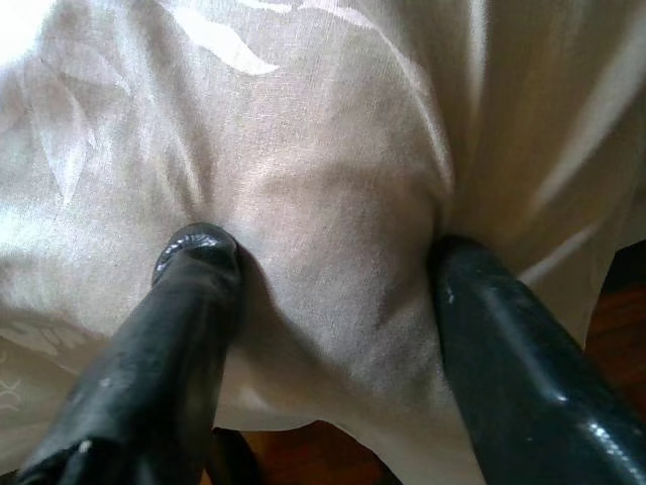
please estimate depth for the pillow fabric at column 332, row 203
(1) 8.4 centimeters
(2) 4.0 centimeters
1
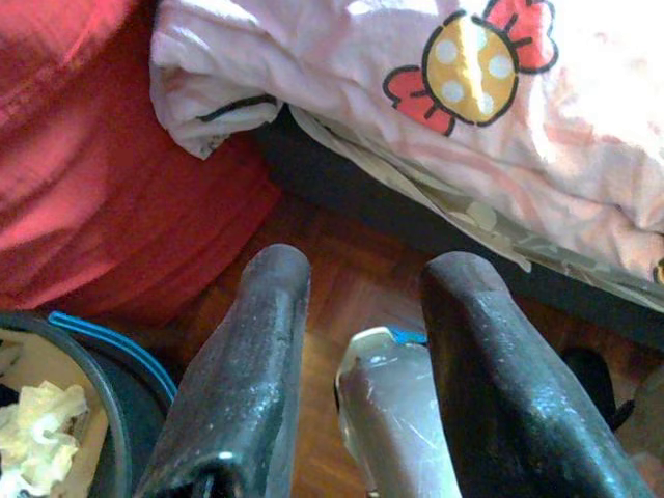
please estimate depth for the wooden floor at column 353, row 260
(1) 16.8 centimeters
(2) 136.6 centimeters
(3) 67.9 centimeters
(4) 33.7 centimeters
3
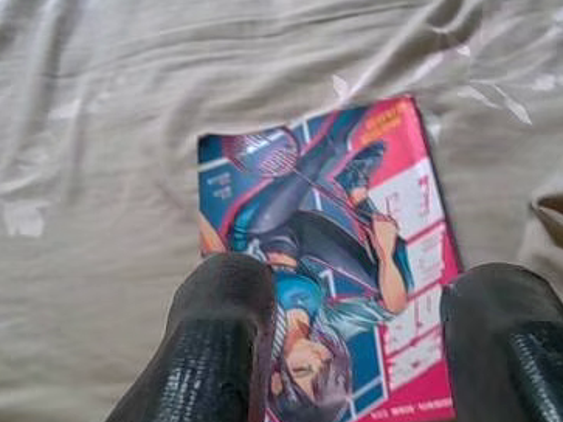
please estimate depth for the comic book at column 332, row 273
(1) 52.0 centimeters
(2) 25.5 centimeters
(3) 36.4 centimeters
3
